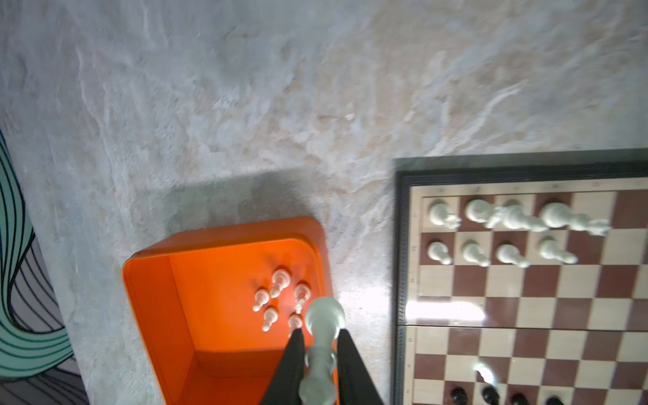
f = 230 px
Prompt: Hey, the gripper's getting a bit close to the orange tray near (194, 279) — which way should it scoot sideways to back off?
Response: Right.

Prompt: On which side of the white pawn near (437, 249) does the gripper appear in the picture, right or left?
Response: Left.

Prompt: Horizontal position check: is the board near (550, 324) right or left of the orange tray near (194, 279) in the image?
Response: Right.

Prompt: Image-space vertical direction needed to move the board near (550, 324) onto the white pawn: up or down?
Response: Up.

